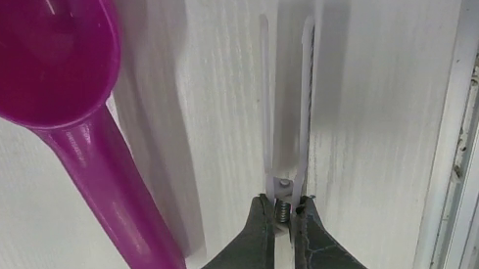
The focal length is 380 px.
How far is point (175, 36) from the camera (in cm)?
16.4
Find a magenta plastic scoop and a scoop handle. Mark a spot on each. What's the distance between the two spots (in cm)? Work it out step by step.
Magenta plastic scoop: pixel (50, 45), depth ≈ 14.7 cm
Scoop handle: pixel (91, 150), depth ≈ 15.2 cm
Gap in the image plane ≈ 4.3 cm
Depth gap = 15.2 - 14.7 = 0.5 cm
Straight-line distance = √(gap in the image plane² + depth gap²) = √(4.3² + 0.5²) = 4.3 cm
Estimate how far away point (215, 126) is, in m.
0.18
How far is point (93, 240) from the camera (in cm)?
21.9
